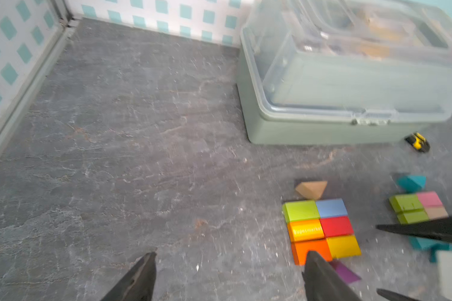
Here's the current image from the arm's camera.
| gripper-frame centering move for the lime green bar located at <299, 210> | 12.4 cm to the right, 15.6 cm down |
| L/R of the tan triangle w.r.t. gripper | right |
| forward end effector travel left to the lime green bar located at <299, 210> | 21.1 cm |
